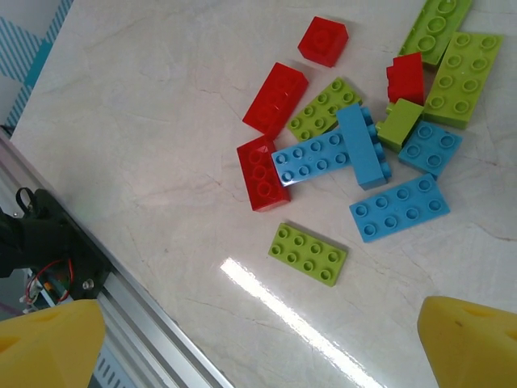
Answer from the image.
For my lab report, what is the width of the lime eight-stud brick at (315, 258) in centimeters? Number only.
3.1

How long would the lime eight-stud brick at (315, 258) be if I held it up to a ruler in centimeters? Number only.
6.4

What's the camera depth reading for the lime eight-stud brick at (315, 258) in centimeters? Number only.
26.9

